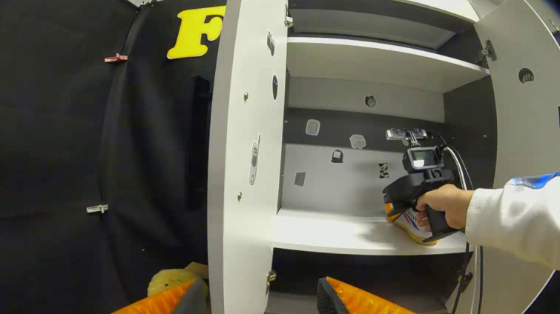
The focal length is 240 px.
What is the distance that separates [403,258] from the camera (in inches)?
24.50

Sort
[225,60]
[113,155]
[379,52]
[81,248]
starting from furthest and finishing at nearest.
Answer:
1. [113,155]
2. [81,248]
3. [379,52]
4. [225,60]

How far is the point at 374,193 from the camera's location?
66.4 centimetres

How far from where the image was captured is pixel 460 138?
1.649 feet

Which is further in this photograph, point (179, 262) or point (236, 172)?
point (179, 262)

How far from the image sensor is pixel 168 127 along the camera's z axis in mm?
817

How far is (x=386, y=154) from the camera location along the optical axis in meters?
0.655

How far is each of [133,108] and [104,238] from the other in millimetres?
624

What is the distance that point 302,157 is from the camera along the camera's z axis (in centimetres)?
69.1

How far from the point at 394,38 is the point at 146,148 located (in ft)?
3.236

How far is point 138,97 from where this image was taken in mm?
813

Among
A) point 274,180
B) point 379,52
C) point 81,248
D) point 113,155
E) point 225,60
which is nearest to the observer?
point 225,60

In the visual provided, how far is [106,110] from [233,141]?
2.952ft

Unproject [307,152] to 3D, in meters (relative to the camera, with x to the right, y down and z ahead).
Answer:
(0.081, -0.014, 0.689)

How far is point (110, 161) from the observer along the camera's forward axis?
30.26 inches

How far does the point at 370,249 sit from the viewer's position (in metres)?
0.394

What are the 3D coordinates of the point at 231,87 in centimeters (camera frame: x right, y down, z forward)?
(-3.6, -6.1, 17.2)

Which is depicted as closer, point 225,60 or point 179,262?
point 225,60

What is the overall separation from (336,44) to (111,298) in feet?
4.216

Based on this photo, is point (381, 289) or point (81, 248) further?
point (81, 248)

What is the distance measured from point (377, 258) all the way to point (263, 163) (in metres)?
0.588

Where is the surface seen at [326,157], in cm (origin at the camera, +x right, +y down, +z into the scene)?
(13.7, 0.0, 68.1)

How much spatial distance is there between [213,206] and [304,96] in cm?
56.9
